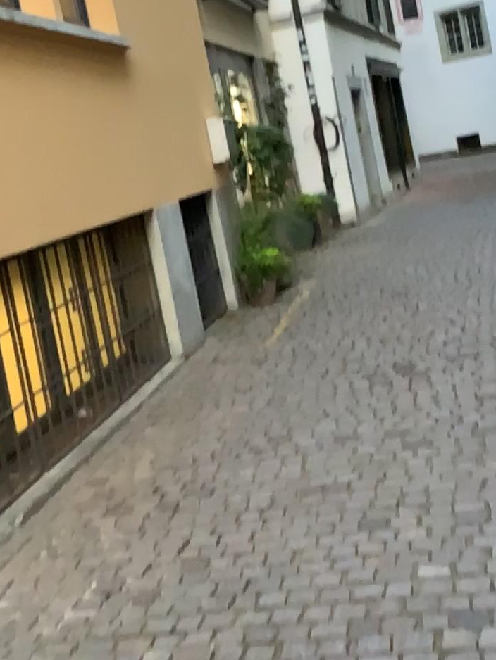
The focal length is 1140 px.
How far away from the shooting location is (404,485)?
398cm

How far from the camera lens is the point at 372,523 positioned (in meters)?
3.70

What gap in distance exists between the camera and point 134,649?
3.11 metres

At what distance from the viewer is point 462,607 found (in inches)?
119

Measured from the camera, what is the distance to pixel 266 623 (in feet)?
10.2
